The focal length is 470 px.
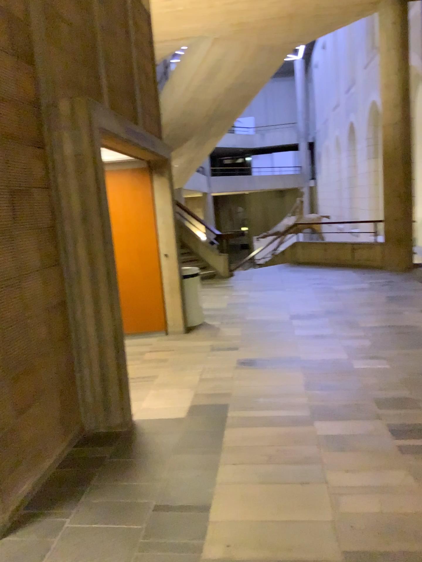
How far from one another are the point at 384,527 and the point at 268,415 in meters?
1.28

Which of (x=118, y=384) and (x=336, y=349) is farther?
(x=336, y=349)

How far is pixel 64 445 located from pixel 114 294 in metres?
1.02

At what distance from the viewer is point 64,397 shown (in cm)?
305

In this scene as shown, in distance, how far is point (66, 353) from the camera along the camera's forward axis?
3125 mm

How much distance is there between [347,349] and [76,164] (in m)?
3.03

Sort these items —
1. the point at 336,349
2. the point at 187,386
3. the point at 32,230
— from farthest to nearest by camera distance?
the point at 336,349
the point at 187,386
the point at 32,230

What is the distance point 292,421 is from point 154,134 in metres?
2.96

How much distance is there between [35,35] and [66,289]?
1.60 metres

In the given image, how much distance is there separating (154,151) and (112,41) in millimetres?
1028

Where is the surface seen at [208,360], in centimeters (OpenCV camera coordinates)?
(-1, 84, 464)

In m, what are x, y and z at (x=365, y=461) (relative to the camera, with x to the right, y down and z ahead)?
(0.88, 1.06, 2.65)

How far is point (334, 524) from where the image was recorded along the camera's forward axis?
2.17 metres

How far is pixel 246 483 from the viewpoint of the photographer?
253 centimetres

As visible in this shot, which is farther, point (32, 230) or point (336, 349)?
point (336, 349)

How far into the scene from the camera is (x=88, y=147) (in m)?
3.10

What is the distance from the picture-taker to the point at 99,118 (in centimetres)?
319

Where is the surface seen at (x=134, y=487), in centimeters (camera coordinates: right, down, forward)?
(-42, 117, 258)

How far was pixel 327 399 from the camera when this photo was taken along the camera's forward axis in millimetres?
3512

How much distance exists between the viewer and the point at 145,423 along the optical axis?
3.34m

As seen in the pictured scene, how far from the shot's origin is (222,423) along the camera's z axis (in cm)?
326

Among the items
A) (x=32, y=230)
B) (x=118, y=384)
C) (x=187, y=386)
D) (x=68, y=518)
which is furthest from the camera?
(x=187, y=386)

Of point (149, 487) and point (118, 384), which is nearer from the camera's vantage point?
point (149, 487)
